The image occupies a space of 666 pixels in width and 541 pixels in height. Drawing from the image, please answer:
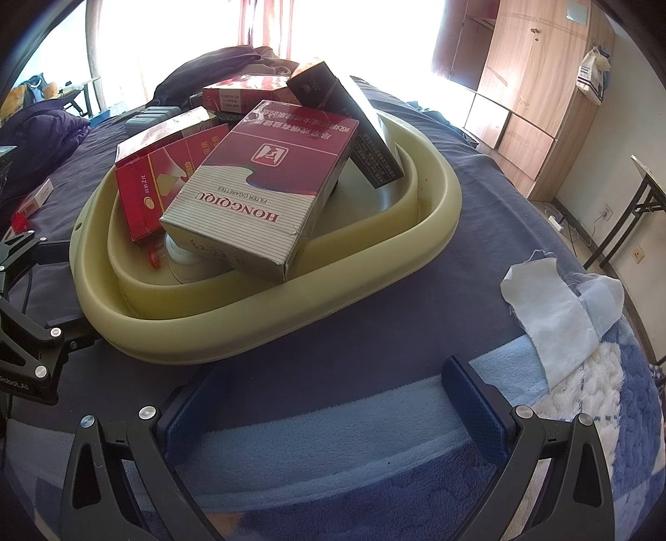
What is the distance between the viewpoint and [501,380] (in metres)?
0.10

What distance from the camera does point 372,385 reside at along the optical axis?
10.0 centimetres

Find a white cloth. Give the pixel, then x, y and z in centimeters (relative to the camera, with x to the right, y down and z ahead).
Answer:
[554,308], at (14.1, 1.5, 12.2)

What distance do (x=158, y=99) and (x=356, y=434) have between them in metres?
0.59

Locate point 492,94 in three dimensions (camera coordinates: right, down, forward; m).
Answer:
(1.092, -1.324, 1.169)

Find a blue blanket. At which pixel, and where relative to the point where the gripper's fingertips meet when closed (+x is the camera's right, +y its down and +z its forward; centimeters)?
[333,437], offset (-0.1, 2.0, -4.4)

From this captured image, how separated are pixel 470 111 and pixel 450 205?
6.800 ft

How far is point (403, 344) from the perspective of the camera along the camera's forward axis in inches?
4.42

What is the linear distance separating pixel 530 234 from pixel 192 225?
228 mm

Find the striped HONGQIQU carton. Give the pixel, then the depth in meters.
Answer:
(258,196), 0.083 meters

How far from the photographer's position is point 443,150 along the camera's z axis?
241 millimetres

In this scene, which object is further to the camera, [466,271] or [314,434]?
[466,271]

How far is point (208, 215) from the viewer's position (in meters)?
0.08

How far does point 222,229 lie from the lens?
75 millimetres

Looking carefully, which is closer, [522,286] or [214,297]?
[214,297]

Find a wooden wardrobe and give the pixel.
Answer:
(533, 96)

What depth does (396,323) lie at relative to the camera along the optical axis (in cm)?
11.8

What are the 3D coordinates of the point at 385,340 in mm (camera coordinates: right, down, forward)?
(23, 24, 113)

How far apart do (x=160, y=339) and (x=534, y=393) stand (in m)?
0.16

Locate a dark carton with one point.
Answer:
[346,125]

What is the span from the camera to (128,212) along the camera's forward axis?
0.347 ft

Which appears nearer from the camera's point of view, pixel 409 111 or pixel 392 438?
pixel 392 438
